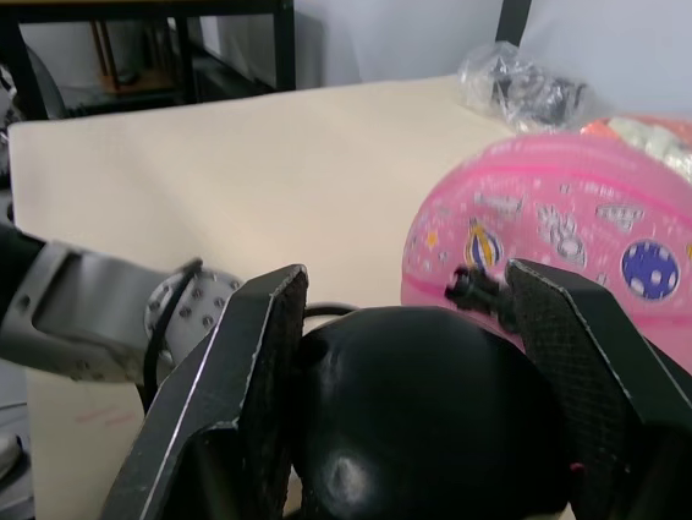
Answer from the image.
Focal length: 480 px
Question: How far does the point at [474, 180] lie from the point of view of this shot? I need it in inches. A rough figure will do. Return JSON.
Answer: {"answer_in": 10}

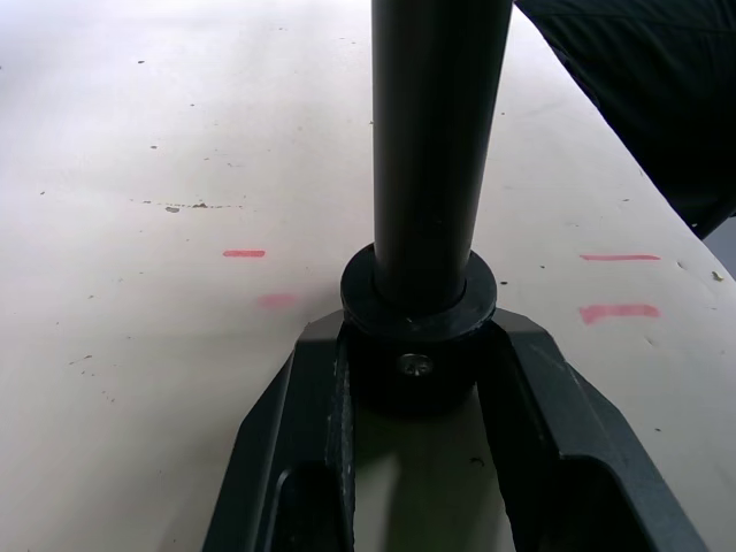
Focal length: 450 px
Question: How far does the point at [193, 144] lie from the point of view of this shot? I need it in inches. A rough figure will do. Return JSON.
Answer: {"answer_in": 7}

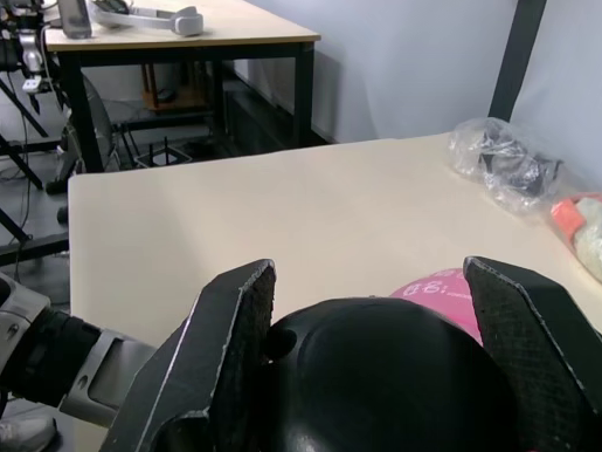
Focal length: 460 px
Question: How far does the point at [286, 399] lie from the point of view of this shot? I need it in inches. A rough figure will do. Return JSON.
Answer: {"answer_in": 3}

